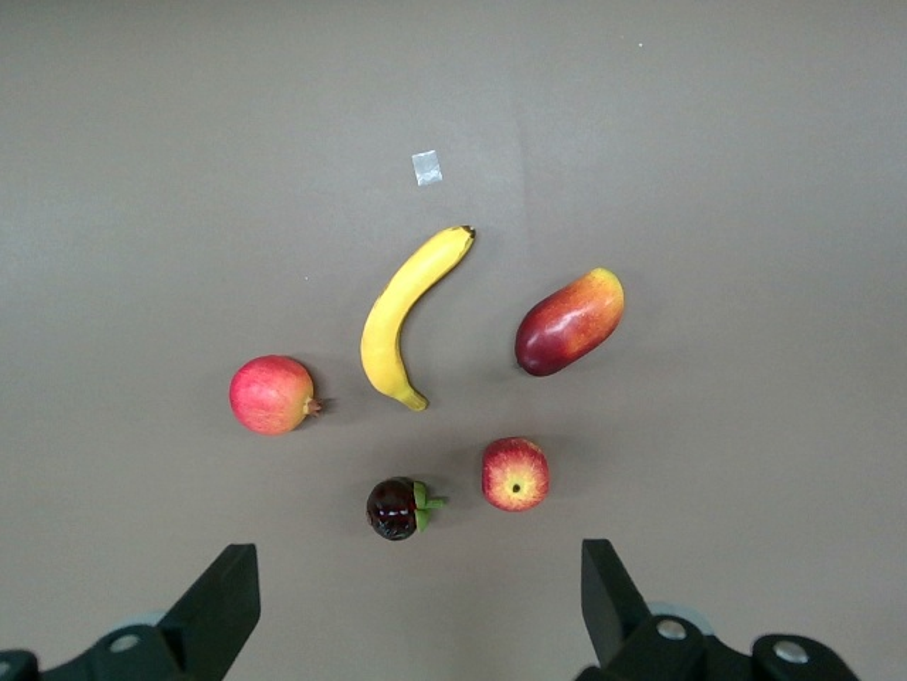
- In a swap of the oblong red-yellow mango-like fruit seen at [571, 322] and the dark fruit seen at [398, 504], is the oblong red-yellow mango-like fruit seen at [571, 322]'s trip across the image toward the right or left?
- left
- Which direction, as seen by the camera, would carry the dark fruit seen at [398, 504] away from the oblong red-yellow mango-like fruit seen at [571, 322] rather than toward it: right or left?
- left
